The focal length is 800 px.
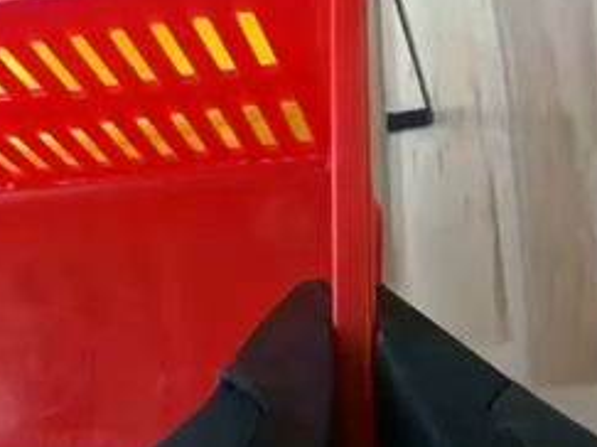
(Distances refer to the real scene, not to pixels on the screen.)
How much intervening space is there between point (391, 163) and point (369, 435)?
36.0 cm

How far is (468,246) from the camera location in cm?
40.6

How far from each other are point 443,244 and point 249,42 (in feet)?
0.93

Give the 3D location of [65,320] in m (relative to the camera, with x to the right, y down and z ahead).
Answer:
(-0.054, 0.022, 0.185)

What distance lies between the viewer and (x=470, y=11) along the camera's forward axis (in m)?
0.47

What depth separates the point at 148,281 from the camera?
0.18m

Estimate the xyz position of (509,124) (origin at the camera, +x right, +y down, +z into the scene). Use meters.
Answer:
(0.114, -0.054, 0.431)

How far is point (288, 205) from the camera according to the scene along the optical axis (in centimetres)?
17.7

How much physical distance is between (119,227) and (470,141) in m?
0.28

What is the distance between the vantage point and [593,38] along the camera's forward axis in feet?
1.44

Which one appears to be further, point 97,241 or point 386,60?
point 386,60

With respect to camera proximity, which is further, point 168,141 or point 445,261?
point 445,261

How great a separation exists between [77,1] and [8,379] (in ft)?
0.31

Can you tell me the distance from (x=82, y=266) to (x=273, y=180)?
0.05 metres

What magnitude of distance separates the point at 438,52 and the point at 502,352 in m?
0.18

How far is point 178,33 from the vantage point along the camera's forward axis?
14.2 centimetres

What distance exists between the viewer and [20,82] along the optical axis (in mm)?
158

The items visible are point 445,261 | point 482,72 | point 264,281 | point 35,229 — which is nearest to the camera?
point 264,281

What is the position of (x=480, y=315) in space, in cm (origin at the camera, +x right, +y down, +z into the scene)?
(8.7, 4.4, 38.8)

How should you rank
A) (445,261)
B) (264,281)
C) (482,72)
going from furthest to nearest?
(482,72)
(445,261)
(264,281)

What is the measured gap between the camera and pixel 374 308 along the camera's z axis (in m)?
0.09

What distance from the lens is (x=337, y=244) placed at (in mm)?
100

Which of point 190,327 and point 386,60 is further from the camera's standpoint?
point 386,60
